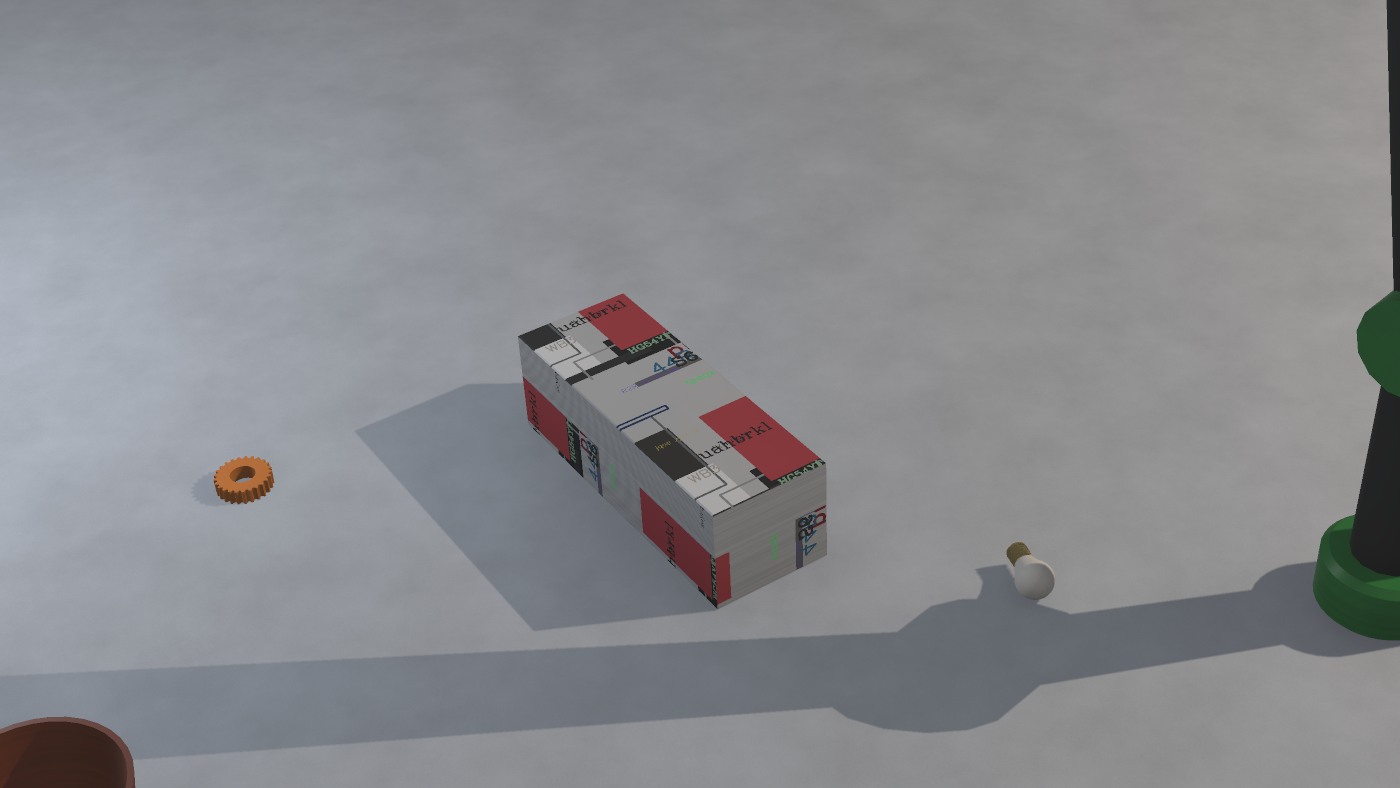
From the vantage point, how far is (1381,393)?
3.243 feet

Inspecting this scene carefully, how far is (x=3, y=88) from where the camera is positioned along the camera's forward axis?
1.600 m

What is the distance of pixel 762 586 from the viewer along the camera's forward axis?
3.593 ft

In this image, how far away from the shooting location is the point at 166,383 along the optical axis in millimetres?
1272

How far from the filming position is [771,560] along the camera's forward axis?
1089 mm

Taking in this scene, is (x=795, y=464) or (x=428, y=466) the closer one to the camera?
(x=795, y=464)

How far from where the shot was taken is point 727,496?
105.5 centimetres

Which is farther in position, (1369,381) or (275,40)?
(275,40)

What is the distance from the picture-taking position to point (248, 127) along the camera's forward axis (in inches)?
60.32

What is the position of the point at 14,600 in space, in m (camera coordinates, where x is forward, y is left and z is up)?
(1.114, 0.379, -0.114)

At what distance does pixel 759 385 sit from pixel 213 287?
38.8 centimetres

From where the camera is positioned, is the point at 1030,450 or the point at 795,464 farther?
the point at 1030,450

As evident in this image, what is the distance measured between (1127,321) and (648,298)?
12.17 inches

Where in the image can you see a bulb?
(1030, 573)

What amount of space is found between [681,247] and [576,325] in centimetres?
20.4

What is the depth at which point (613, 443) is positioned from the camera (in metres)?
1.119

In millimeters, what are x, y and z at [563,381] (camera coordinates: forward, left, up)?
(1147, 78, 7)

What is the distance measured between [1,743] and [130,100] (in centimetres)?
77.0
